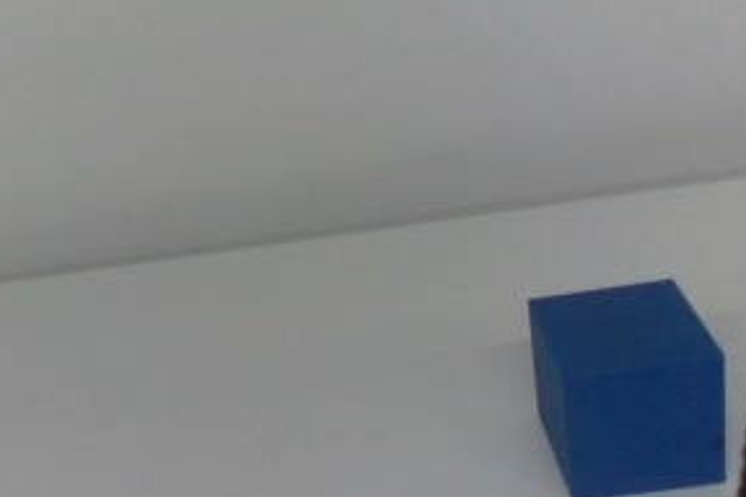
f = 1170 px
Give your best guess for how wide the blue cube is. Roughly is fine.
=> 59mm.
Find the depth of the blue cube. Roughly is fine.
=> 370mm.
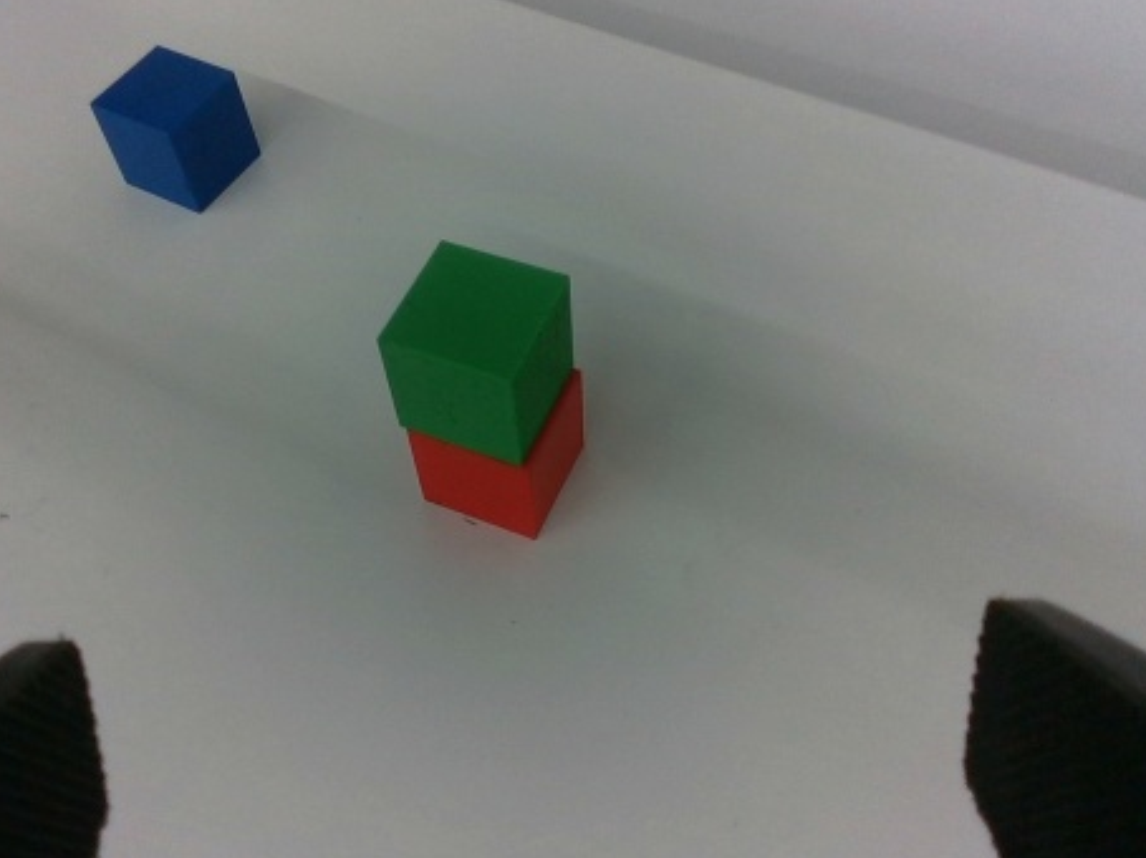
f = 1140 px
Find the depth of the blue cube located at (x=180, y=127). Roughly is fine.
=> 532mm.
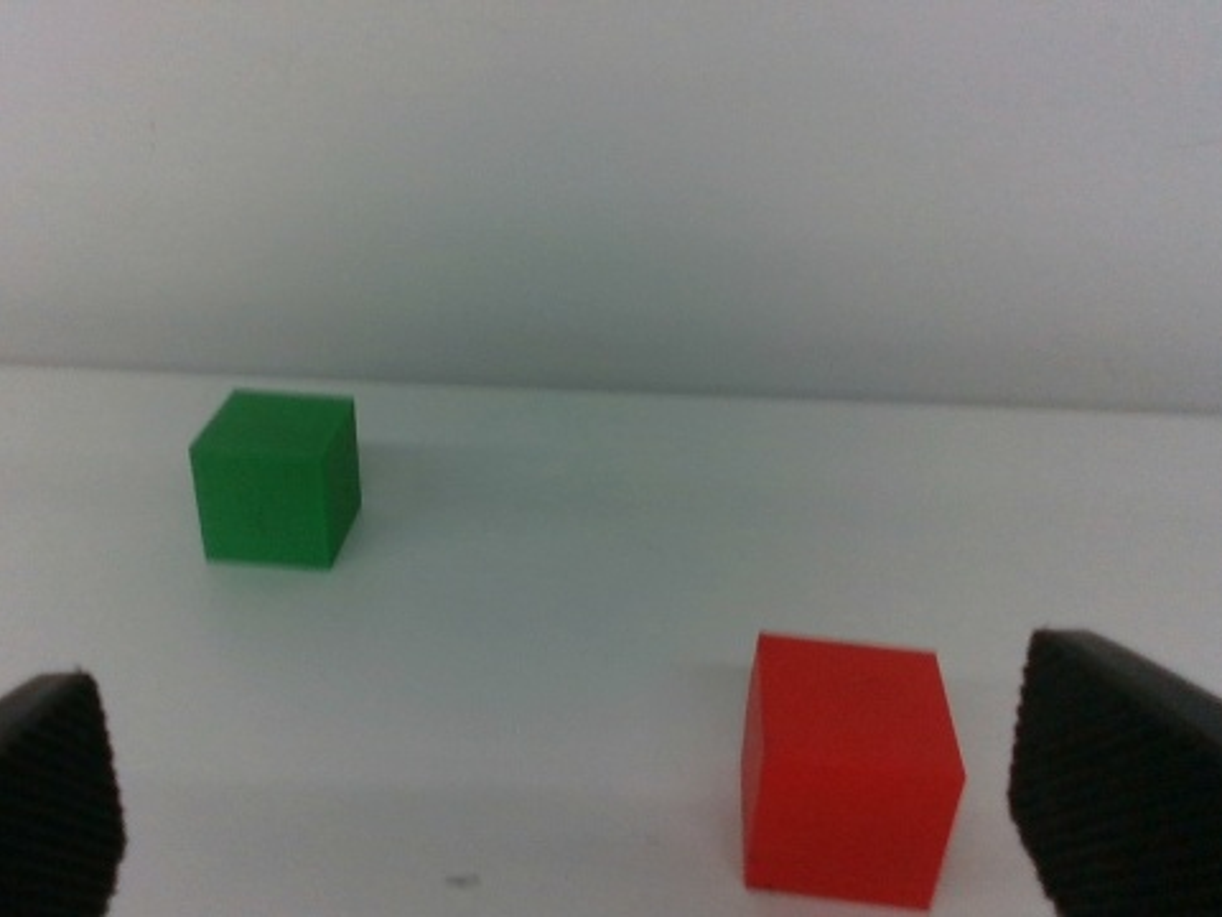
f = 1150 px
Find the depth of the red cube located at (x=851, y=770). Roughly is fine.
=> 288mm.
